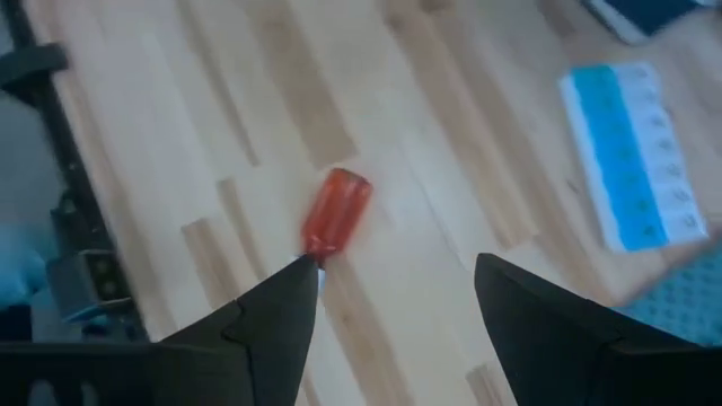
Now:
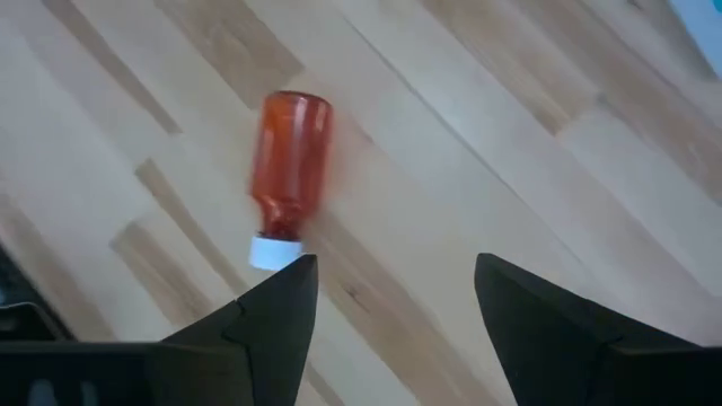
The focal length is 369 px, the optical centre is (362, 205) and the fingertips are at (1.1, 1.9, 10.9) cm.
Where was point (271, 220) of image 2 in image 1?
[309, 251]
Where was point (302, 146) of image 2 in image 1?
[346, 208]
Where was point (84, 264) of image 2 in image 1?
[156, 237]
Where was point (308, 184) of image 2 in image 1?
[341, 234]
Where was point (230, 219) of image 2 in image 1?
[276, 239]
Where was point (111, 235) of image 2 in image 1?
[184, 222]
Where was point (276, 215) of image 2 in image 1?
[314, 248]
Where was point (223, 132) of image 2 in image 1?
[290, 177]
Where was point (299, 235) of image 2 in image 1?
[324, 266]
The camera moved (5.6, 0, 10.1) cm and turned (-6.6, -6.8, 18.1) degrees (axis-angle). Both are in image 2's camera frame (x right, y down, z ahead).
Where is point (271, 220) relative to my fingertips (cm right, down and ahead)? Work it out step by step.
Same point in image 1: (309, 251)
Lens distortion: small
With the camera's turn undone = (309, 251) rotated by (6.6, 6.8, -18.1) degrees = (363, 216)
Shift in x = 363 - 271 = 92 px
Pixels from centre = 363 - 362 = 1 px
Depth = (focal length * move right - pixels from centre * move ahead) / shift = (369 * 5.6 - 1 * 10.1) / 92 = (2066.4 - 10.1) / 92 = 2056.3 / 92 = 22.4 cm
Right of the camera = (x - centre x) * depth / focal length = (271 - 362) * 22.4 / 369 = -5.5 cm
Down from the camera = (y - centre y) * depth / focal length = (220 - 205) * 22.4 / 369 = 0.9 cm
From the fingertips = (right, down, depth) - fingertips = (-5.5, 0.9, 22.4) - (1.1, 1.9, 10.9) = (-6.6, -1.0, 11.5) cm
Between the fingers? no
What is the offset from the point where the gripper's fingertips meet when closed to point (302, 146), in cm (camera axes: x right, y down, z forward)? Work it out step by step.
Same point in image 1: (346, 208)
Lens distortion: small
With the camera's turn undone = (346, 208) rotated by (6.6, 6.8, -18.1) degrees = (384, 164)
Shift in x = 384 - 302 = 82 px
Pixels from centre = 384 - 362 = 22 px
Depth = (focal length * move right - pixels from centre * move ahead) / shift = (369 * 5.6 - 22 * 10.1) / 82 = (2066.4 - 222.2) / 82 = 1844.2 / 82 = 22.5 cm
Right of the camera = (x - centre x) * depth / focal length = (302 - 362) * 22.5 / 369 = -3.7 cm
Down from the camera = (y - centre y) * depth / focal length = (146 - 205) * 22.5 / 369 = -3.6 cm
From the fingertips = (right, down, depth) - fingertips = (-3.7, -3.6, 22.5) - (1.1, 1.9, 10.9) = (-4.8, -5.5, 11.6) cm
Between the fingers? no
